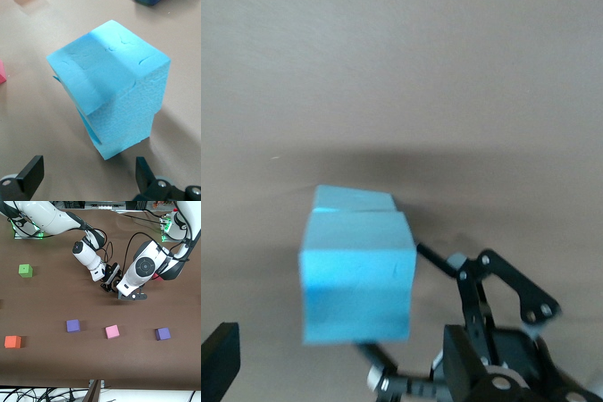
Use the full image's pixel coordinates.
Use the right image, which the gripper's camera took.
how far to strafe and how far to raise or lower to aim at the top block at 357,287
Right 0.7 cm and up 1.3 cm
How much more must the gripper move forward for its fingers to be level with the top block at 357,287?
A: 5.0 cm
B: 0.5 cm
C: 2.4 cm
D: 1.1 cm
C
